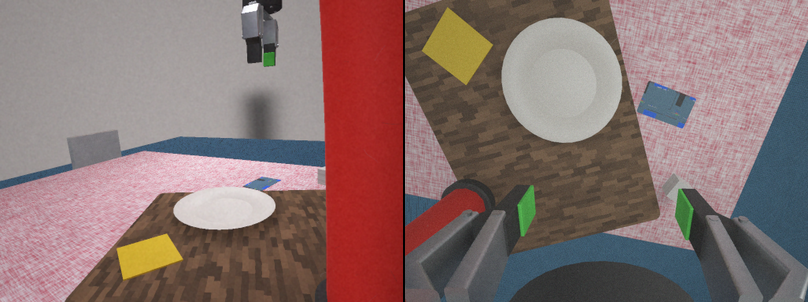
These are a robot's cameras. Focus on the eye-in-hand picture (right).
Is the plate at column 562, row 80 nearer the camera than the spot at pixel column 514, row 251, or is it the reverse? plate at column 562, row 80
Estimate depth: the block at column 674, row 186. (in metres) 0.408
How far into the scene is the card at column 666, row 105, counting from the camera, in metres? 0.401
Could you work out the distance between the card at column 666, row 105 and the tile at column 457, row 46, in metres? 0.341
